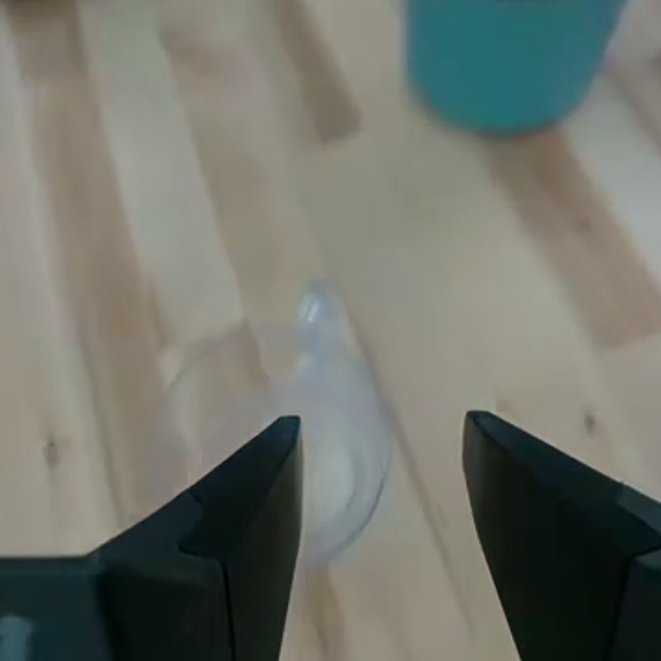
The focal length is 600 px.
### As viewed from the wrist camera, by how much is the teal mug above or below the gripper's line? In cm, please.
up 8.2 cm

